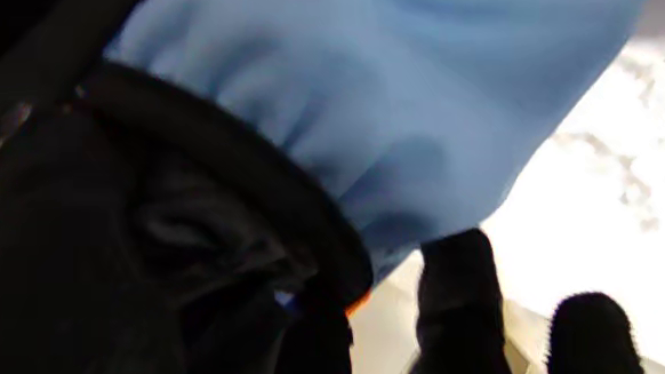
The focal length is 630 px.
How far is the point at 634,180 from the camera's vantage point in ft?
0.750

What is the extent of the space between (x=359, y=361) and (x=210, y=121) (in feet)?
2.227

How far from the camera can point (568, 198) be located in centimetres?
27.3

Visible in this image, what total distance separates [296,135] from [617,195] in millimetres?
183

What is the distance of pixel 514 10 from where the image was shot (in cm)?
10.4

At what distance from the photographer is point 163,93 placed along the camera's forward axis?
0.314ft

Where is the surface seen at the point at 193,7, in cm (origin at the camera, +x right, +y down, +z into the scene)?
(-2.2, -2.9, 9.9)

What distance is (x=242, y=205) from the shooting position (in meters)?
0.100

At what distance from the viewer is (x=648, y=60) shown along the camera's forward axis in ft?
0.567

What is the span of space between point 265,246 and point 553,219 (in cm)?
23.2

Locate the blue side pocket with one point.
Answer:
[398, 20]

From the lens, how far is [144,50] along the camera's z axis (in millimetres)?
101

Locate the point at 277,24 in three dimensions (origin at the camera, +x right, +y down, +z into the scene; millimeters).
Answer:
(-9, -25, 97)

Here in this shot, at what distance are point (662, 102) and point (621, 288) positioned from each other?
16.7 cm

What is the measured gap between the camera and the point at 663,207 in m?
0.232
